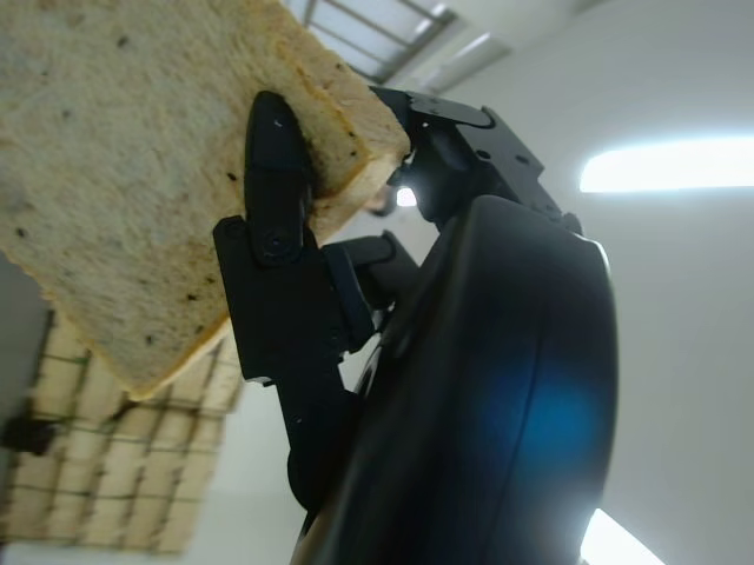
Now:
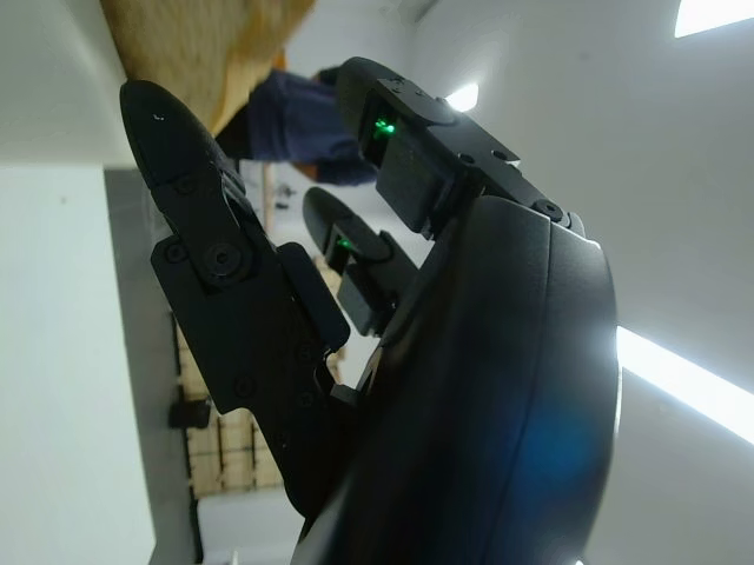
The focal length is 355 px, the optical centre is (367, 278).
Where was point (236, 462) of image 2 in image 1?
[67, 507]
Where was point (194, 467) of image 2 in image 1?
[16, 501]
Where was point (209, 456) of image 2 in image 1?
[37, 491]
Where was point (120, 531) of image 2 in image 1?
out of view
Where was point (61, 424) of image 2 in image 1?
out of view
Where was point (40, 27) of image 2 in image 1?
out of view
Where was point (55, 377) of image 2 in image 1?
out of view
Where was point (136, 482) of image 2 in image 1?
out of view
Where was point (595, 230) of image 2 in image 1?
hidden
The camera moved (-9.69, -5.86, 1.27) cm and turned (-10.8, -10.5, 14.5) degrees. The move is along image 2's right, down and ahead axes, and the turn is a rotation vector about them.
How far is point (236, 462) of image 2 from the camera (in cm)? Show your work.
Same point in image 1: (67, 507)
Lens distortion: too large to triangulate
Estimated depth ≈ 332.8 cm
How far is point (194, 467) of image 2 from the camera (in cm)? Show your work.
Same point in image 1: (16, 501)
Lens distortion: too large to triangulate
Estimated depth ≈ 325.3 cm
